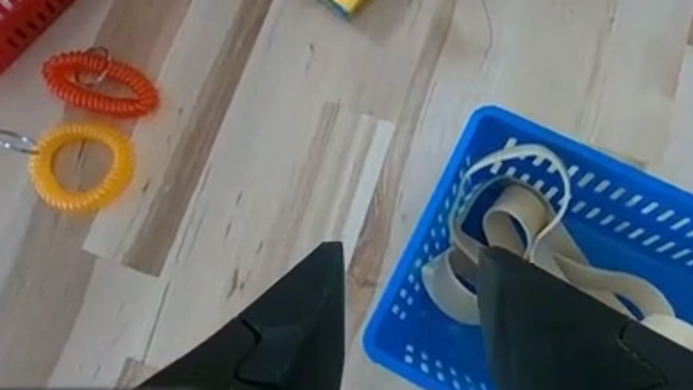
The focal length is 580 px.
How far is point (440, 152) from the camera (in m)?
0.297
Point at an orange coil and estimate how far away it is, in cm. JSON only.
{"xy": [74, 63], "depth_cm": 31.1}
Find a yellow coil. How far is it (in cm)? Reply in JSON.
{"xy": [74, 203], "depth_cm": 29.4}
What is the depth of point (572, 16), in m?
0.311
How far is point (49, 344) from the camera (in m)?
0.283
